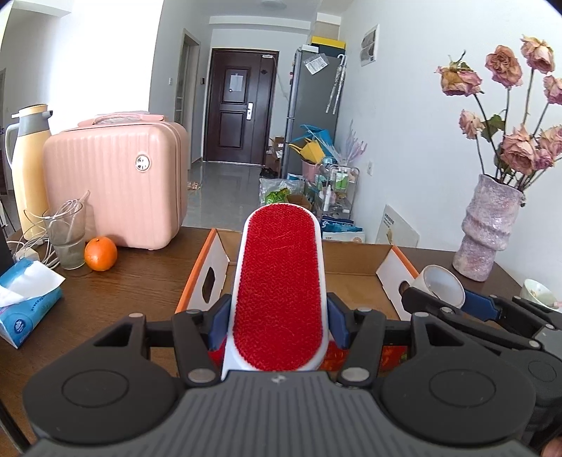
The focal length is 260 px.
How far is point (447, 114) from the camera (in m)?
0.886
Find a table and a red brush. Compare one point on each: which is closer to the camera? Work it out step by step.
Table: pixel (141, 281), depth: about 38.4 cm
Red brush: pixel (279, 281), depth: about 14.3 cm
Compare the depths: 14.3 < 38.4
Closer: red brush
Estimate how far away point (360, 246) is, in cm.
45.6
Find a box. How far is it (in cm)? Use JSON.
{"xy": [211, 260], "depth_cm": 37.6}
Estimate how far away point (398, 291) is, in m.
0.399
